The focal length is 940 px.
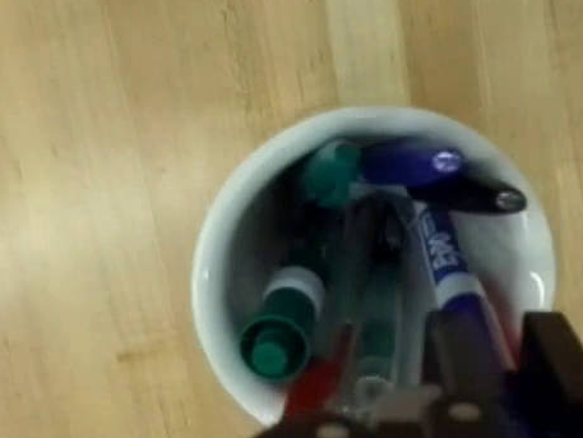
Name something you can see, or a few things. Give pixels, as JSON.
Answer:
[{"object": "blue pen", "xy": [448, 256]}]

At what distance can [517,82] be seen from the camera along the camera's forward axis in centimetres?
35.4

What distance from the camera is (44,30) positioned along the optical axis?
13.86 inches

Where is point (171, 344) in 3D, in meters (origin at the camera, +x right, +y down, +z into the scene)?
(-0.049, 0.051, 0.381)

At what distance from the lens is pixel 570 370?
0.143 metres

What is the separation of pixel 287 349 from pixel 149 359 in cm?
19.9

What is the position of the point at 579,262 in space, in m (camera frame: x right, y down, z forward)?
(0.116, 0.018, 0.371)

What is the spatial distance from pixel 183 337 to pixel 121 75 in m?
0.106

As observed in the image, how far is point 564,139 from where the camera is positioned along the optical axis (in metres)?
0.359

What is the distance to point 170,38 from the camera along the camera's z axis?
352mm

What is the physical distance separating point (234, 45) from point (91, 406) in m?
0.159

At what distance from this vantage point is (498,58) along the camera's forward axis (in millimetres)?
352

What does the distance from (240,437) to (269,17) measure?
0.171 m

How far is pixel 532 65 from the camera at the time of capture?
35.3cm

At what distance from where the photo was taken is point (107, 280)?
0.375 meters
